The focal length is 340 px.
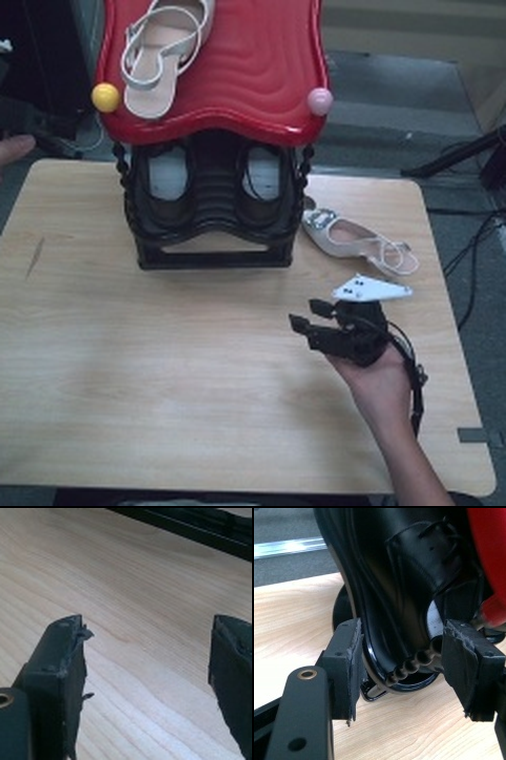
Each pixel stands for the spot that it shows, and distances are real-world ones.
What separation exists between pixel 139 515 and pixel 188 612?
0.338 ft

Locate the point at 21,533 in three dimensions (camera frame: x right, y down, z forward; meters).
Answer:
(-0.090, -0.086, 0.291)

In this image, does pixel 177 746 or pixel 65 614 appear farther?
pixel 65 614

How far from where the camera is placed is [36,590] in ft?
0.825

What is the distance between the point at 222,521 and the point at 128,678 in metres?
0.138

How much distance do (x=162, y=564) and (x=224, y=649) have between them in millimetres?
170

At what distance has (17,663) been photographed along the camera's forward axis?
0.718ft

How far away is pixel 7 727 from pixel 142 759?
12.8cm

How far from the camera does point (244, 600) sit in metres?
0.225

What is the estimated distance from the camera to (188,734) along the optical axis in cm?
18.2

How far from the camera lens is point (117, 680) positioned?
204mm

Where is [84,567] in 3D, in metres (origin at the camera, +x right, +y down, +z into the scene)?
(-0.032, -0.051, 0.259)

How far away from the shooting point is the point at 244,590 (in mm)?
229

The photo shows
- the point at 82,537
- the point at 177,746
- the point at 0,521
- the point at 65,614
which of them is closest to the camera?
the point at 177,746

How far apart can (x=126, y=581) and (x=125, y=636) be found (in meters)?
0.047

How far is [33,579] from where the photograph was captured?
259 mm

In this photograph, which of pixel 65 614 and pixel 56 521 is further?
pixel 56 521

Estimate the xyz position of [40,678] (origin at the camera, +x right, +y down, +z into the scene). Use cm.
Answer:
(-1.8, 0.9, 7.1)

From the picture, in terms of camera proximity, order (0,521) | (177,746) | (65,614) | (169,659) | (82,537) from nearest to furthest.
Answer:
1. (177,746)
2. (169,659)
3. (65,614)
4. (82,537)
5. (0,521)

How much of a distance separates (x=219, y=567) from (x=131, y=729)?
130mm

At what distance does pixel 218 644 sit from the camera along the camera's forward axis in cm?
9.5

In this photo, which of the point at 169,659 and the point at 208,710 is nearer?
the point at 208,710

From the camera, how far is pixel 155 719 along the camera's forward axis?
0.188 m
